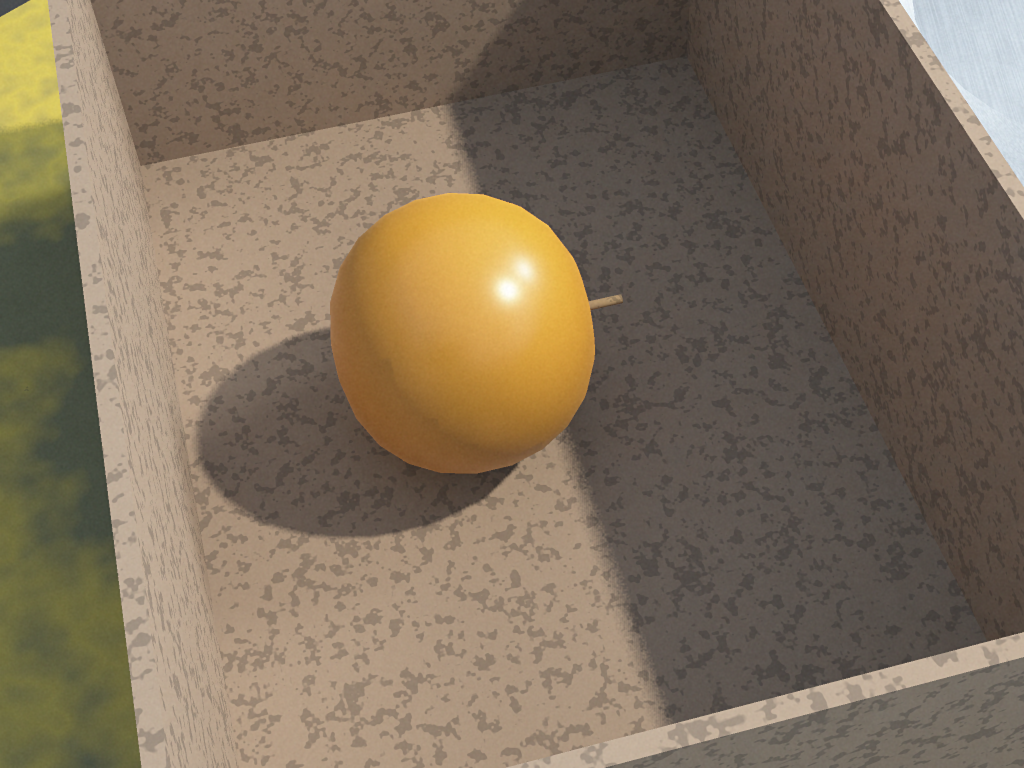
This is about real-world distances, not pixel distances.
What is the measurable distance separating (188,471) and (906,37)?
0.221 metres

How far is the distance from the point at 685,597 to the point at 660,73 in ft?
0.683

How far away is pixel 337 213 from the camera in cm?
50.0

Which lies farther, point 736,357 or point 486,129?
point 486,129

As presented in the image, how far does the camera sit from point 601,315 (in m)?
0.469

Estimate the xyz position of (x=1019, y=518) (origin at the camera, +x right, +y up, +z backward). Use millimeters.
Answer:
(119, -32, -363)

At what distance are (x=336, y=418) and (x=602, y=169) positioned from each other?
0.129m

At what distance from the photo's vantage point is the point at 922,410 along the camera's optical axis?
0.405 metres

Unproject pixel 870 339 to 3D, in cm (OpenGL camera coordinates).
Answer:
(10.0, 1.2, -43.0)

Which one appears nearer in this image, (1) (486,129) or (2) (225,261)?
(2) (225,261)

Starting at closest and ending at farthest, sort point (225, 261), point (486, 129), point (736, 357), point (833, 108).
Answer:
1. point (833, 108)
2. point (736, 357)
3. point (225, 261)
4. point (486, 129)

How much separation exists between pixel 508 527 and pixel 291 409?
0.249 feet

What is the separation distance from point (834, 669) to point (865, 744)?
0.119 m

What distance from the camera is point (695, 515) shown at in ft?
1.391

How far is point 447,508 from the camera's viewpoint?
42.8 centimetres

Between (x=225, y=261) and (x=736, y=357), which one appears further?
(x=225, y=261)

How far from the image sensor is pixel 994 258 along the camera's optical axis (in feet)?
1.134

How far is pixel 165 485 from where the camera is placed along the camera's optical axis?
1.175 feet

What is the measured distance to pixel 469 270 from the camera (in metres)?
0.383

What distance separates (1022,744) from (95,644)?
0.236 meters

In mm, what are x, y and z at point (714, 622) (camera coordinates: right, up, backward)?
(53, -62, -403)

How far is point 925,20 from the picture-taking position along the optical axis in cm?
54.8

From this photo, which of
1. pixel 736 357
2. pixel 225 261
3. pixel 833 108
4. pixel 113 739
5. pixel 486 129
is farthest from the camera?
pixel 486 129
